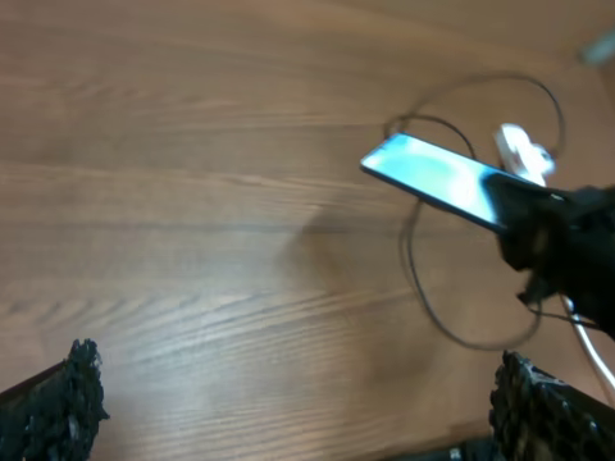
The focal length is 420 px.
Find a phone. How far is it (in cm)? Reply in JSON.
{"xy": [434, 173], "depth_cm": 40.1}
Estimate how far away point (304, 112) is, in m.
0.64
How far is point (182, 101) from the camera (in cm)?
57.3
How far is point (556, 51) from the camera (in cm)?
95.4
